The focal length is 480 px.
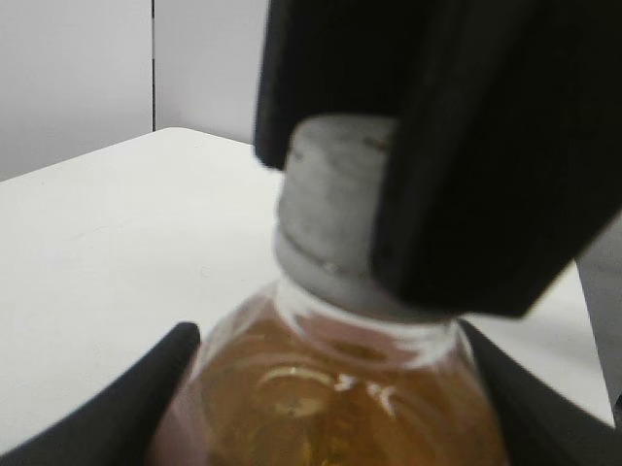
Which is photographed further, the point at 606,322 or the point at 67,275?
the point at 606,322

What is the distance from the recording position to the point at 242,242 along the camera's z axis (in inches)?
18.16

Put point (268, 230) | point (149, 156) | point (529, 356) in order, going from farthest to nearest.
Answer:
point (149, 156), point (268, 230), point (529, 356)

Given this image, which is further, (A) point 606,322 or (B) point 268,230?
(A) point 606,322

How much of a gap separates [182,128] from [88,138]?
0.137 meters

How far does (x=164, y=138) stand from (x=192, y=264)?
351 millimetres

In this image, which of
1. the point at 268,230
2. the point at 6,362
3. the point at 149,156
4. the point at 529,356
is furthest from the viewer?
the point at 149,156

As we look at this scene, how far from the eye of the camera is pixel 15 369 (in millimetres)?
282

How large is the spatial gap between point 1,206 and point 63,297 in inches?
6.46

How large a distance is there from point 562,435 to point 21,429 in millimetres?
266

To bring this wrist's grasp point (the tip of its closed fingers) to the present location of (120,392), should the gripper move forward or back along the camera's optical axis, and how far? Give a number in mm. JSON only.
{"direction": "back", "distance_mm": 34}

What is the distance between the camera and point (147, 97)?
765 mm

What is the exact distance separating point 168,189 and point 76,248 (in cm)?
15.1

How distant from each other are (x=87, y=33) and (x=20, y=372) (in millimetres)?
499

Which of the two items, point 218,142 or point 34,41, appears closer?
point 34,41

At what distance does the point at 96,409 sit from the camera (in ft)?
0.267

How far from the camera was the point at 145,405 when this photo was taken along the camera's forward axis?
8.3cm

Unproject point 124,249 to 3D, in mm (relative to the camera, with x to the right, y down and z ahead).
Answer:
(-162, 29, 418)

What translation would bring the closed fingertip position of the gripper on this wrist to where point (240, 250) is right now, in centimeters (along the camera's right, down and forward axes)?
(-6.9, -0.4, 32.6)

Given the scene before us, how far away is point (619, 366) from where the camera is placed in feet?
2.289

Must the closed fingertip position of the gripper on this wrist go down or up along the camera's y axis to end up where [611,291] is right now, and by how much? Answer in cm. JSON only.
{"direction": "down", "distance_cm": 6.7}

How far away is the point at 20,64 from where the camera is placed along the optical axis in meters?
0.565

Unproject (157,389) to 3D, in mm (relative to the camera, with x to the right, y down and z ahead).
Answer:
(-28, 32, 89)

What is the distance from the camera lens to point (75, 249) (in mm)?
407

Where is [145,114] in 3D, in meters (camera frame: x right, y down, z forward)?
(-0.267, -0.166, 0.773)

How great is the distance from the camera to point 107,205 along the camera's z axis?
19.16 inches

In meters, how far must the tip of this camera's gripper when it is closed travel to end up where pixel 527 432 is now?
0.054
